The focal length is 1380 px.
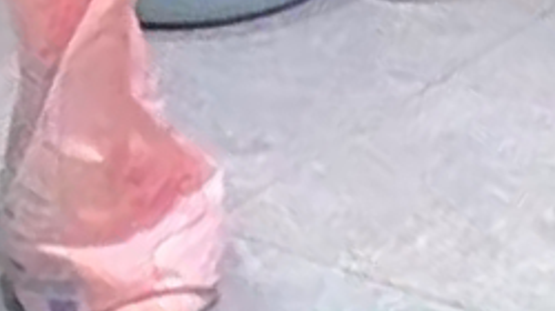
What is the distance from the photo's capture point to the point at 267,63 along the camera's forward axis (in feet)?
4.318

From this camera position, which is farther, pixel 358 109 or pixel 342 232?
pixel 358 109

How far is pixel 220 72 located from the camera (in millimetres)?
1275

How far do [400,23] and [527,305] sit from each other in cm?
57.7

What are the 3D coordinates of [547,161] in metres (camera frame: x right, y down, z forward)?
(0.202, 0.004, 1.030)

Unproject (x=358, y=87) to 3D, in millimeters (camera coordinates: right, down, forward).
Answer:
(73, -61, 1242)

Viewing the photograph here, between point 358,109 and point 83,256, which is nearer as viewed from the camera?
point 83,256

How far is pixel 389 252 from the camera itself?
923 mm

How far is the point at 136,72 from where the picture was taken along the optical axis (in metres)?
0.779

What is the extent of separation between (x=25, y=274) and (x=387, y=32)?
60.5cm

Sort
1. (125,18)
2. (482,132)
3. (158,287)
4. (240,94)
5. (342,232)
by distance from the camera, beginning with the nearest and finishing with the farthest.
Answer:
(125,18) → (158,287) → (342,232) → (482,132) → (240,94)

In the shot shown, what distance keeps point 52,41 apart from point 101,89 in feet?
0.265

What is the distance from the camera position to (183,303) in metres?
0.866

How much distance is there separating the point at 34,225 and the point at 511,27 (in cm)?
64.8

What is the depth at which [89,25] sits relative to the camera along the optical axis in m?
0.773

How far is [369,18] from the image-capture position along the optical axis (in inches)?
55.05

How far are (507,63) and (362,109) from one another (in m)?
0.147

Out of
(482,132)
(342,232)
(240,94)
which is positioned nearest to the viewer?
(342,232)

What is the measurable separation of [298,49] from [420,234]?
43.6 cm

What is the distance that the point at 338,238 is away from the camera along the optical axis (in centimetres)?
95.6

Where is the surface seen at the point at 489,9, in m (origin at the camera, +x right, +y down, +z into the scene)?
(0.215, -0.147, 1.385)

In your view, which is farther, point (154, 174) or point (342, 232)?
point (342, 232)

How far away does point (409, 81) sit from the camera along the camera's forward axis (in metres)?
1.220
